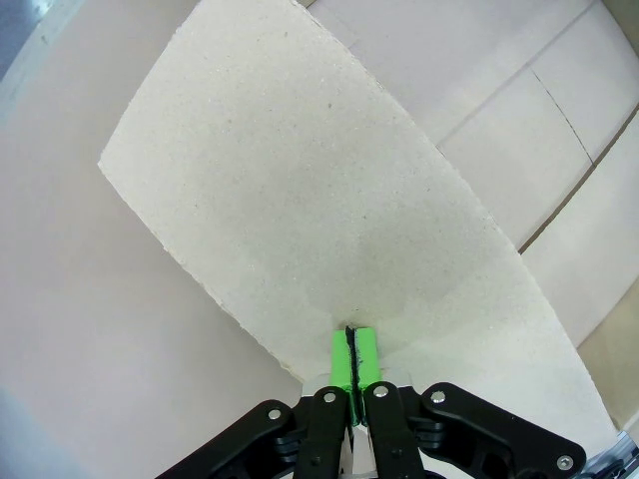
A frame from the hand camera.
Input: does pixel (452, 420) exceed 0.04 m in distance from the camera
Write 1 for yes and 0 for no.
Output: 1
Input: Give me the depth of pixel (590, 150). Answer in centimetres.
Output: 22 cm.
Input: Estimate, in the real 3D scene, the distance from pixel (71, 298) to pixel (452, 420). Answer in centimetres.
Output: 29 cm.
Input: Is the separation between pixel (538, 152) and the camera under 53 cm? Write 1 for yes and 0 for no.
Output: 1
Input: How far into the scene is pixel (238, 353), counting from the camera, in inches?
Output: 10 in.
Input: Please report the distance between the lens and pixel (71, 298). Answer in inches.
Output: 10 in.
